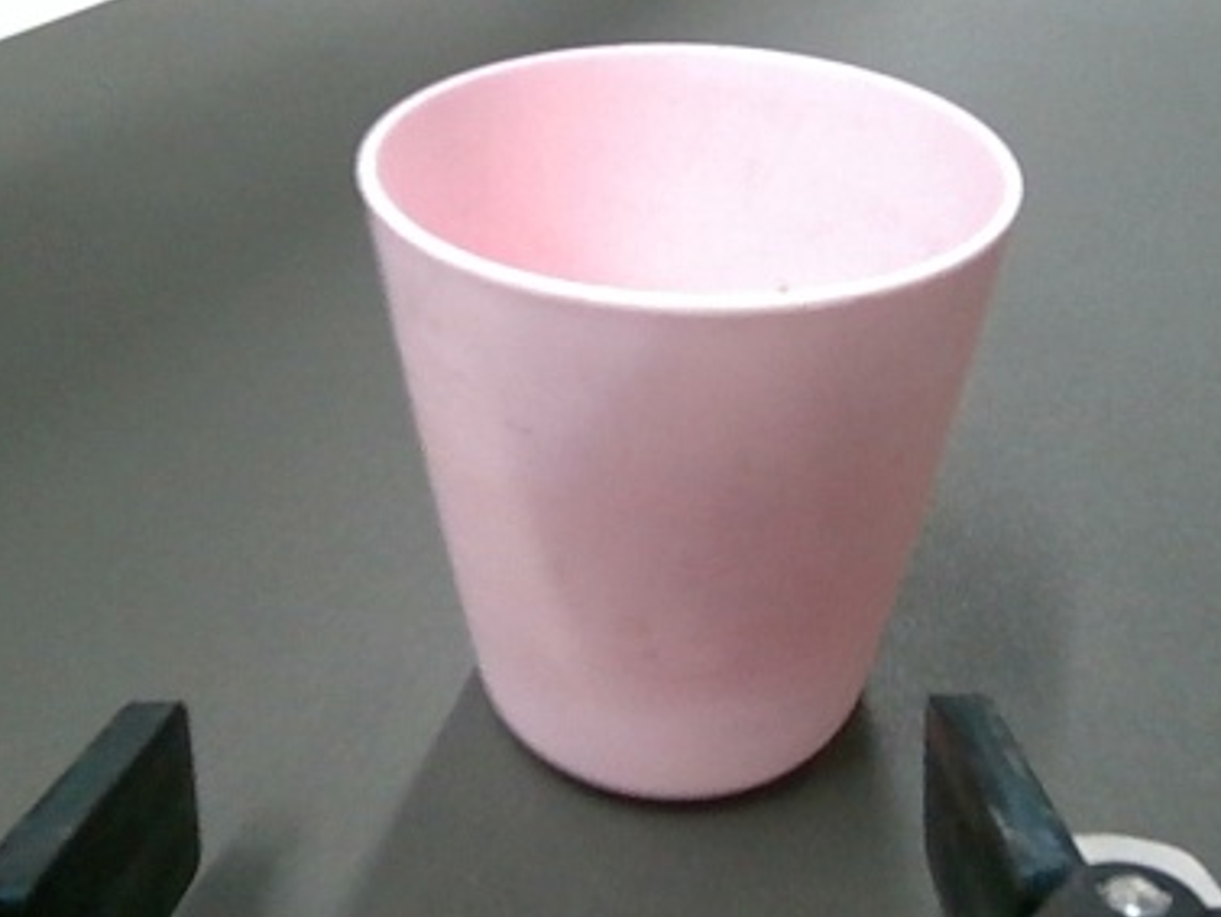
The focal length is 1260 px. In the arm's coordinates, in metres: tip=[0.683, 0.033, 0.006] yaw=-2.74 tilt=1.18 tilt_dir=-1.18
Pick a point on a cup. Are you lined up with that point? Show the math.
Cup: pixel (659, 487)
Where the gripper would land if lowered vertically: (566, 783)
Offset right in the image ≈ 0.012 m
Offset up in the image ≈ -0.010 m, ignoring height (the point only appears above the landing spot because of the viewpoint)
Image right, in the arm's axes = (cos(yaw), sin(yaw)) = (cos(-2.74), sin(-2.74)) = (-0.920, -0.391)
Image up, in the arm's axes = (-sin(yaw), cos(yaw)) = (0.391, -0.920)
Move = offset right × image right + offset up × image up = 0.012 × (-0.920, -0.391) + (-0.010) × (0.391, -0.920) = (-0.015, 0.005) m
Goal = tip + move = (0.683, 0.033) + (-0.015, 0.005) = (0.668, 0.038) m
Distance to move = √((-0.015)² + 0.005²) = 0.016 m
Lined up (within 0.02 m)? 0.016 < 0.02, so yes
